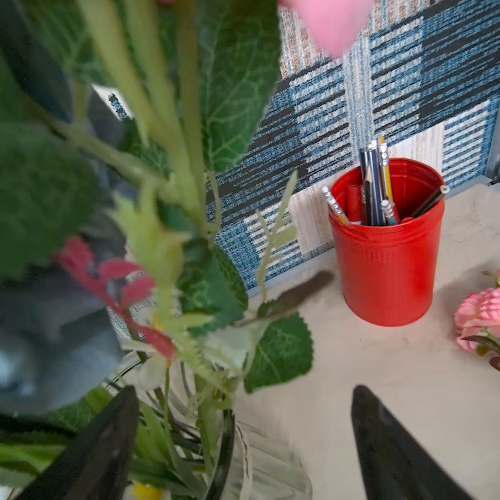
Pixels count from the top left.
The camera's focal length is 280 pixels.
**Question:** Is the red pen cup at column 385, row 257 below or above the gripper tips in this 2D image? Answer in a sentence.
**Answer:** The red pen cup at column 385, row 257 appears above the gripper tips in the 2D image.

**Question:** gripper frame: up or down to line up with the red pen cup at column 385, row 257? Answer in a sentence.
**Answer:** For pointing at the red pen cup at column 385, row 257, the required vertical shift in the gripper frame is down.

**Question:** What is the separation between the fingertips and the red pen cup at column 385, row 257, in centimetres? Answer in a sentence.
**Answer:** The gap between the jaw tips and the red pen cup at column 385, row 257 is about 22 centimetres.

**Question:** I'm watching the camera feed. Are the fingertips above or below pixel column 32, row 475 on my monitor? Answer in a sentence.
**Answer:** In the image, the fingertips are above pixel column 32, row 475.

